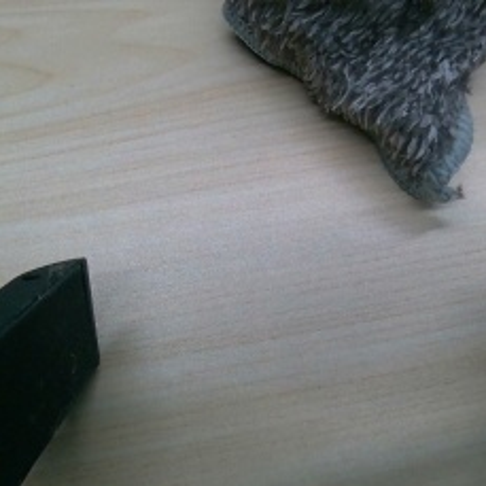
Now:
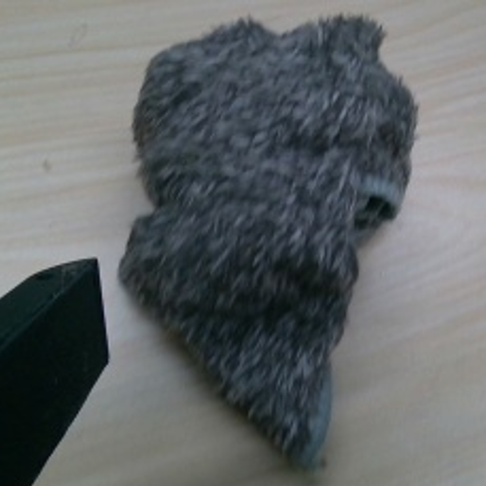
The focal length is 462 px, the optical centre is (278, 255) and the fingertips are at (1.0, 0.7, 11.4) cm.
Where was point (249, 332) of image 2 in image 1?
[377, 42]
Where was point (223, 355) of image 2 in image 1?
[347, 63]
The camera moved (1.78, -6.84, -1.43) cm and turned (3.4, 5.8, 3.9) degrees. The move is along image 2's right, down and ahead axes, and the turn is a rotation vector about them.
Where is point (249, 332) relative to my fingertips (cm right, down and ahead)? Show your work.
Same point in image 1: (377, 42)
Lens distortion: small
Without the rotation = (377, 42) rotated by (-3.4, -5.8, -3.9) degrees = (314, 73)
Disparity in y = 73 - 332 = -259 px
Pixels from centre = 73 - 255 = -182 px
Depth = (focal length × move down - pixels from centre × move ahead) / disparity = (462 × (-6.84) - (-182) × (-1.43)) / (-259) = (-3160.08 - 260.26) / (-259) = -3420.34 / (-259) = 13.2 cm
Right of the camera = (x - centre x) × depth / focal length = (249 - 278) × 13.2 / 462 = -0.8 cm
Down from the camera = (y - centre y) × depth / focal length = (332 - 255) × 13.2 / 462 = 2.2 cm
Offset = (right, down, depth) - fingertips = (-0.8, 2.2, 13.2) - (1.0, 0.7, 11.4) = (-1.8, 1.5, 1.8) cm
Would closing now pinch that exact spot? no
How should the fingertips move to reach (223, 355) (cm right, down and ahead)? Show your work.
Same point in image 1: (347, 63)
Lens distortion: small
Without the rotation = (347, 63) rotated by (-3.4, -5.8, -3.9) degrees = (287, 93)
Disparity in y = 93 - 355 = -262 px
Pixels from centre = 93 - 255 = -162 px
Depth = (focal length × move down - pixels from centre × move ahead) / disparity = (462 × (-6.84) - (-162) × (-1.43)) / (-262) = (-3160.08 - 231.66) / (-262) = -3391.74 / (-262) = 12.9 cm
Right of the camera = (x - centre x) × depth / focal length = (223 - 278) × 12.9 / 462 = -1.5 cm
Down from the camera = (y - centre y) × depth / focal length = (355 - 255) × 12.9 / 462 = 2.8 cm
Offset = (right, down, depth) - fingertips = (-1.5, 2.8, 12.9) - (1.0, 0.7, 11.4) = (-2.5, 2.1, 1.5) cm
Would closing now pinch that exact spot? no
